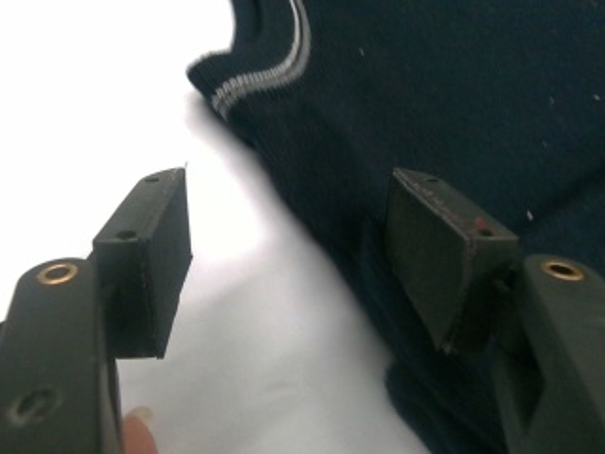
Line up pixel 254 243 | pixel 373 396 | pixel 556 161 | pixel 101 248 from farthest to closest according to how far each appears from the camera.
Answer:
pixel 556 161
pixel 254 243
pixel 373 396
pixel 101 248

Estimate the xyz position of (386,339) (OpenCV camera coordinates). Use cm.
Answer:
(2.4, 3.2, 11.9)

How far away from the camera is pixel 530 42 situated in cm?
20.3

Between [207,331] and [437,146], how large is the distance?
0.375ft

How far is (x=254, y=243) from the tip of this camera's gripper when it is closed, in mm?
38

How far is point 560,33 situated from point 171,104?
7.43 inches

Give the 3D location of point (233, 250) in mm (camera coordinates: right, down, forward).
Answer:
(-24, 8, 141)

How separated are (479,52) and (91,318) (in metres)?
0.199

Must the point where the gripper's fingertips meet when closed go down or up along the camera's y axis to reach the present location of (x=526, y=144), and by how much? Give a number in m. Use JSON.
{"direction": "up", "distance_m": 0.029}

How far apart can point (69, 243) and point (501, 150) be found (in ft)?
0.550

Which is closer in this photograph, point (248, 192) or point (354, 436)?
point (354, 436)

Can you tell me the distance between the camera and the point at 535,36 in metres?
0.205

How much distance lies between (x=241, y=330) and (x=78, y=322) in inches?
2.87

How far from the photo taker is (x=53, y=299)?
65mm

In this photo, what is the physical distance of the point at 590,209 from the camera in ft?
0.534

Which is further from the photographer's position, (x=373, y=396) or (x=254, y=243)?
(x=254, y=243)

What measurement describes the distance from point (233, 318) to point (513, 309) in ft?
0.267

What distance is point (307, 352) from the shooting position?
0.129 m

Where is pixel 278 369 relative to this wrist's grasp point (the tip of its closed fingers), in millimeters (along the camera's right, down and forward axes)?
(-3, 48, 17)

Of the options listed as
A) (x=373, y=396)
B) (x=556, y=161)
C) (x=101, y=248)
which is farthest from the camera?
(x=556, y=161)

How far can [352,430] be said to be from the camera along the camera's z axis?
0.395 feet

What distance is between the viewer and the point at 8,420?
0.149 feet

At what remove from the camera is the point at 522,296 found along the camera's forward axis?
75 mm

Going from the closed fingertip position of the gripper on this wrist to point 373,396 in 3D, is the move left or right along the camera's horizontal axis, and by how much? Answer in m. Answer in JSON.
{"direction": "right", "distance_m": 0.024}

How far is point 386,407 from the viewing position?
11.2 cm

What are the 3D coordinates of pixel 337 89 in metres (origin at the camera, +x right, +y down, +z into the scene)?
(0.014, -0.055, 0.166)

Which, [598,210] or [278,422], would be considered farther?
[598,210]
